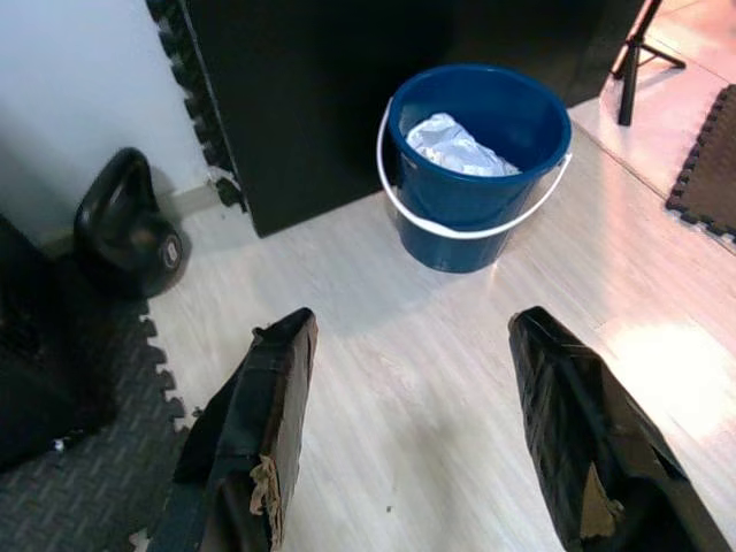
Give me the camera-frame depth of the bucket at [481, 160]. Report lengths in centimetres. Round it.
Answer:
About 86 centimeters
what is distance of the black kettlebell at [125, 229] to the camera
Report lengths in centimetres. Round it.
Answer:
About 77 centimeters
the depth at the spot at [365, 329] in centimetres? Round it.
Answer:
About 84 centimeters
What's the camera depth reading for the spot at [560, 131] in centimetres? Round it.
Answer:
About 75 centimeters
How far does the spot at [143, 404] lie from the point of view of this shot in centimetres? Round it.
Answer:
About 75 centimeters
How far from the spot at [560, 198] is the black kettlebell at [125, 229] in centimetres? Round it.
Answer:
About 85 centimeters
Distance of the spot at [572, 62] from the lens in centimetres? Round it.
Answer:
About 103 centimeters
